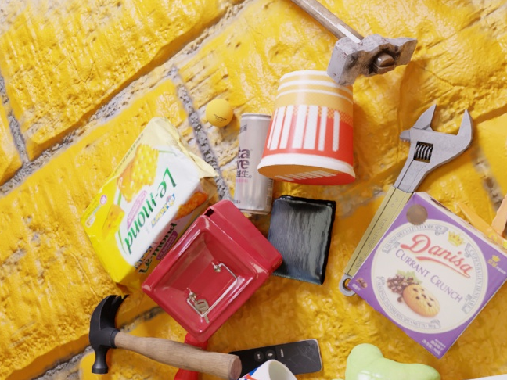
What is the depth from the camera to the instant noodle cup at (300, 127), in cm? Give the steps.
Edge pixels: (306, 70), (306, 184)
Actual size parallel to the image plane ~ 14.7 cm
Apparent size = 184 - 70 = 114 px
Focal length ~ 720 px
Distance = focal length * actual size / apparent size = 720 * 14.7 / 114 = 92.8 cm
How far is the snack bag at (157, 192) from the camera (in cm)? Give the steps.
Edge pixels: (198, 155), (102, 265)
Actual size parallel to the image plane ~ 21.8 cm
Apparent size = sqrt((198 - 102)**2 + (265 - 155)**2) = 146 px
Distance = focal length * actual size / apparent size = 720 * 21.8 / 146 = 107.5 cm
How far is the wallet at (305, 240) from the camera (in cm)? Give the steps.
Edge pixels: (305, 197), (292, 278)
Actual size parallel to the image plane ~ 11.2 cm
Apparent size = sqrt((305 - 292)**2 + (278 - 197)**2) = 82 px
Distance = focal length * actual size / apparent size = 720 * 11.2 / 82 = 98.3 cm
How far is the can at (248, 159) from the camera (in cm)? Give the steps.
Edge pixels: (258, 113), (251, 214)
Actual size parallel to the image plane ~ 14.0 cm
Apparent size = sqrt((258 - 251)**2 + (214 - 113)**2) = 101 px
Distance = focal length * actual size / apparent size = 720 * 14.0 / 101 = 99.8 cm
